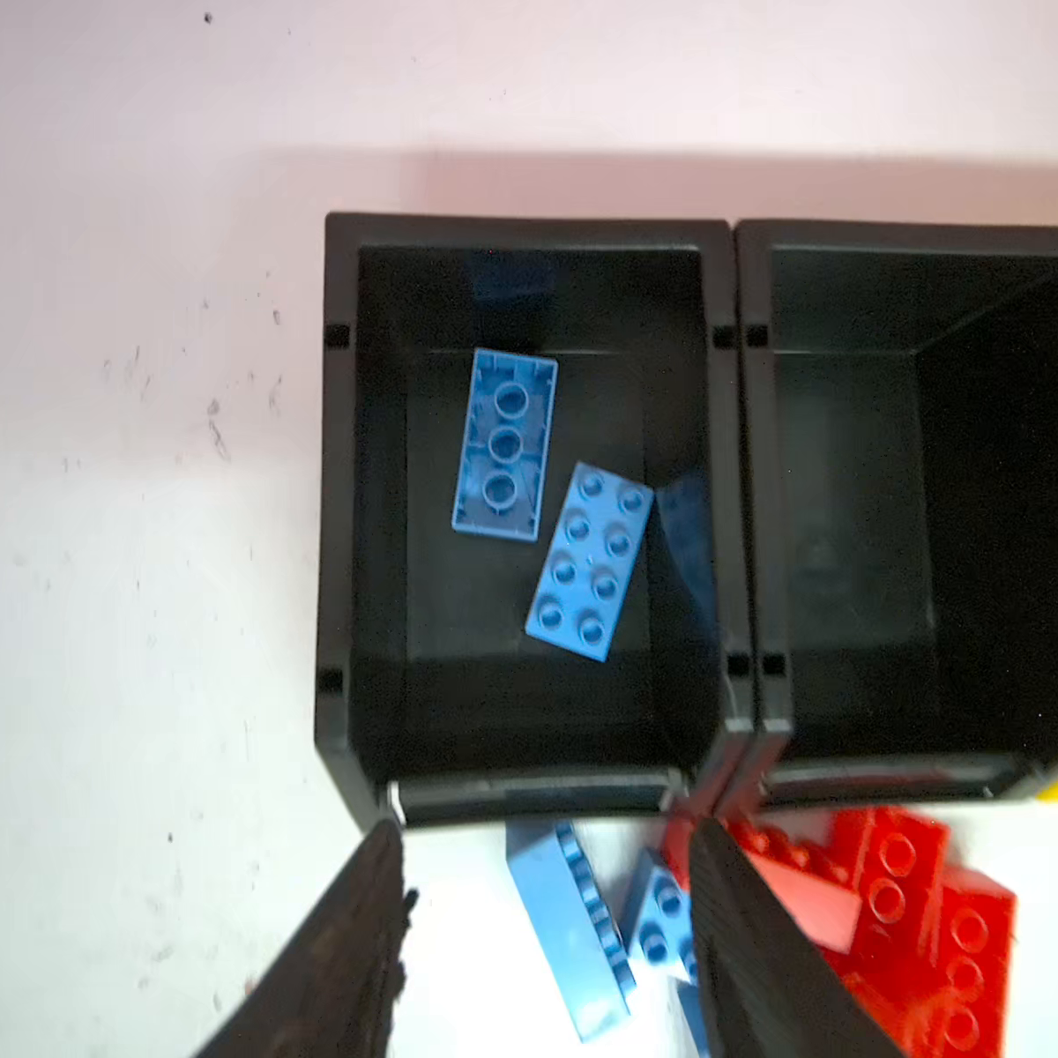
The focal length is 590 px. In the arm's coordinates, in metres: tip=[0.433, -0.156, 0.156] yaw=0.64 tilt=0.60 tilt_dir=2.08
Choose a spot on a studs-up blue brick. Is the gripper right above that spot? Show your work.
Studs-up blue brick: pixel (573, 611)
Spot straight below the gripper: (510, 705)
Offset right in the image ≈ 0.022 m
Offset up in the image ≈ 0.035 m
Image right, in the arm's axes = (cos(yaw), sin(yaw)) = (cos(0.64), sin(0.64)) = (0.802, 0.597)
Image up, in the arm's axes = (-sin(yaw), cos(yaw)) = (-0.597, 0.802)
Move = offset right * image right + offset up * image up = 0.022 * (0.802, 0.597) + 0.035 * (-0.597, 0.802) = (-0.003, 0.041) m
New position = tip + move = (0.433, -0.156) + (-0.003, 0.041) = (0.430, -0.115) m
Length of the move = sqrt((-0.003)^2 + 0.041^2) = 0.041 m
Lined up (within 0.02 m)? 0.041 >= 0.02, so no
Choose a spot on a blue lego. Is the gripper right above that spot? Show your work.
Blue lego: pixel (656, 920)
Spot straight below the gripper: (510, 705)
Offset right in the image ≈ 0.052 m
Offset up in the image ≈ -0.070 m
Image right, in the arm's axes = (cos(yaw), sin(yaw)) = (cos(0.64), sin(0.64)) = (0.802, 0.597)
Image up, in the arm's axes = (-sin(yaw), cos(yaw)) = (-0.597, 0.802)
Move = offset right * image right + offset up * image up = 0.052 * (0.802, 0.597) + (-0.070) * (-0.597, 0.802) = (0.083, -0.025) m
New position = tip + move = (0.433, -0.156) + (0.083, -0.025) = (0.516, -0.181) m
Length of the move = sqrt(0.083^2 + (-0.025)^2) = 0.087 m
Lined up (within 0.02 m)? 0.087 >= 0.02, so no
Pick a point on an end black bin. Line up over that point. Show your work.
End black bin: pixel (467, 721)
Spot straight below the gripper: (510, 705)
Offset right in the image ≈ -0.018 m
Offset up in the image ≈ -0.005 m
Image right, in the arm's axes = (cos(yaw), sin(yaw)) = (cos(0.64), sin(0.64)) = (0.802, 0.597)
Image up, in the arm's axes = (-sin(yaw), cos(yaw)) = (-0.597, 0.802)
Move = offset right * image right + offset up * image up = -0.018 * (0.802, 0.597) + (-0.005) * (-0.597, 0.802) = (-0.011, -0.015) m
New position = tip + move = (0.433, -0.156) + (-0.011, -0.015) = (0.422, -0.171) m
Length of the move = sqrt((-0.011)^2 + (-0.015)^2) = 0.019 m
Lined up before the move (within 0.02 m)? 0.019 < 0.02, so yes
